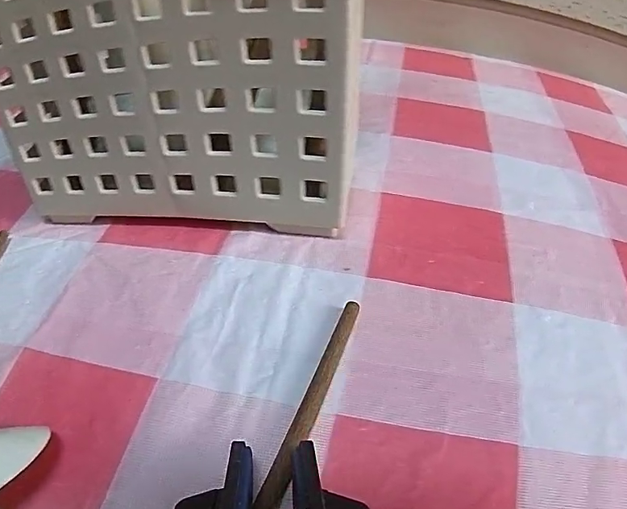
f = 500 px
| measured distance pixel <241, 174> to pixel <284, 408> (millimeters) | 87 |
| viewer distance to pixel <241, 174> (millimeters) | 181 |
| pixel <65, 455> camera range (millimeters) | 125 |
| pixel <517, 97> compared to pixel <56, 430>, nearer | pixel <56, 430> |
